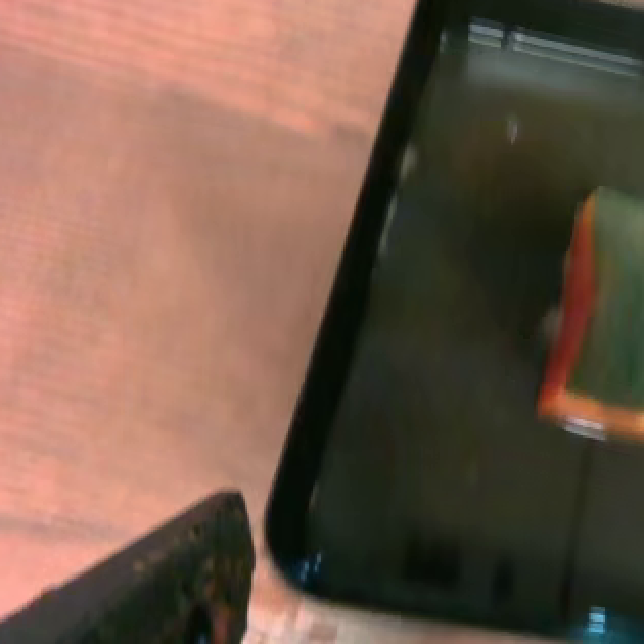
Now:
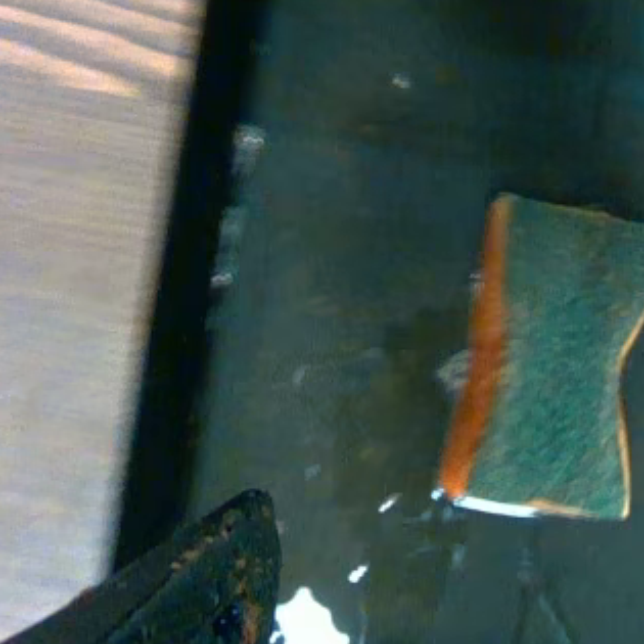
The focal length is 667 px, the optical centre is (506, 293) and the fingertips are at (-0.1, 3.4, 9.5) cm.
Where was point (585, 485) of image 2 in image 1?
out of view
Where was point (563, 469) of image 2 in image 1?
[640, 384]
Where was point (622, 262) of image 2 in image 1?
out of view
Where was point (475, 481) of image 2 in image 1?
[571, 390]
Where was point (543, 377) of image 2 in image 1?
[623, 313]
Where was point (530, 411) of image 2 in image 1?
[613, 341]
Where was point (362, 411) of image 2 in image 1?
[480, 352]
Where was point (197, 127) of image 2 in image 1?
[380, 146]
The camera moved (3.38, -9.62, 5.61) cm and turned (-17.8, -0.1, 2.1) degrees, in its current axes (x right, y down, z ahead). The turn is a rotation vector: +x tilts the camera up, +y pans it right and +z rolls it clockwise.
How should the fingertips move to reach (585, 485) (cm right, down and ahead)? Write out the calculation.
In image 1: out of view, so can't triangulate
Estimated depth ≈ 18.6 cm
Right of the camera = (x − centre x) × depth ÷ focal length = (585 − 506) × 18.6 ÷ 667 = 2.2 cm
Down from the camera = (y − centre y) × depth ÷ focal length = (485 − 293) × 18.6 ÷ 667 = 5.4 cm
From the fingertips = (right, down, depth) − fingertips = (2.2, 5.4, 18.6) − (-0.1, 3.4, 9.5) = (2.3, 2.0, 9.1) cm
Between the fingers? no
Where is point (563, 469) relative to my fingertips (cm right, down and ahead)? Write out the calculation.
In image 1: (640, 384)
Lens distortion: small
Corrected for the turn = (640, 384) rotated by (17.8, 0.1, -2.1) degrees = (642, 170)
Parallax in y = 170 − 469 = -299 px
Pixels from centre = 170 − 293 = -123 px
Depth = (focal length × move down − pixels from centre × move ahead) ÷ parallax = (667 × (-9.62) − (-123) × 5.61) ÷ (-299) = (-6416.54 − (-690.03)) ÷ (-299) = -5726.51 ÷ (-299) = 19.2 cm
Right of the camera = (x − centre x) × depth ÷ focal length = (563 − 506) × 19.2 ÷ 667 = 1.6 cm
Down from the camera = (y − centre y) × depth ÷ focal length = (469 − 293) × 19.2 ÷ 667 = 5.1 cm
From the fingertips = (right, down, depth) − fingertips = (1.6, 5.1, 19.2) − (-0.1, 3.4, 9.5) = (1.7, 1.7, 9.7) cm
Between the fingers? no
